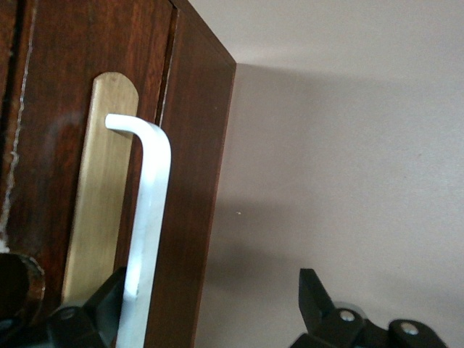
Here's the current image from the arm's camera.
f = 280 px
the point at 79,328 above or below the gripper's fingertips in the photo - Below.
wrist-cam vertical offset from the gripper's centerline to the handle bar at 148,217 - 48 mm up.
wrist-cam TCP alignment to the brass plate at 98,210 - 56 mm left; 48 mm up.
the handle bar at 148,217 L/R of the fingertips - Left.
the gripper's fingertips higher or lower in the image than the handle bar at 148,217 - Lower.
